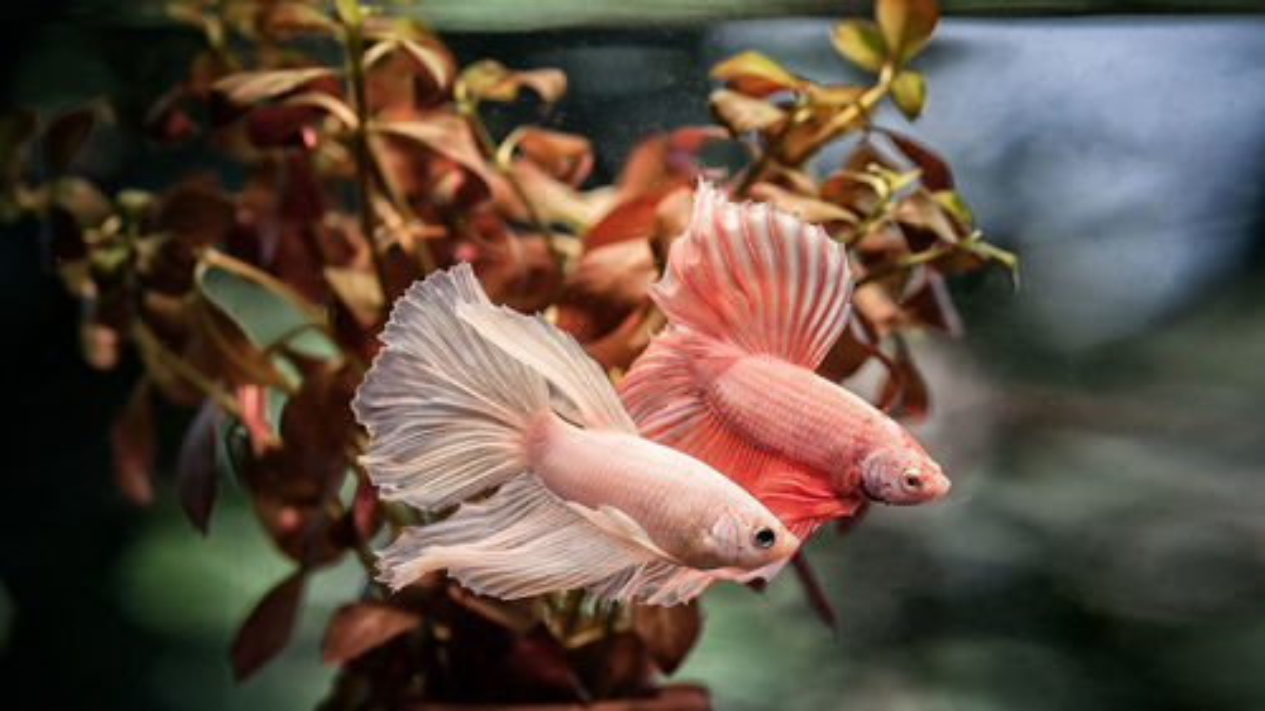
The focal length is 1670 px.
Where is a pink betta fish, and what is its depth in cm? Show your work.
Position in the image: (540, 466)
Endpoints: (373, 365), (772, 573)
Span in pixels = √((772 - 373)² + (573 - 365)²) = 450 px
True span ≈ 5.8 cm
Depth = focal length · true span / span in pixels = 1670 · 5.8 / 450 = 21.5 cm
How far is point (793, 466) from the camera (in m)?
0.214
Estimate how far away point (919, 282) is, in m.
0.296
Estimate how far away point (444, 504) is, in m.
0.221
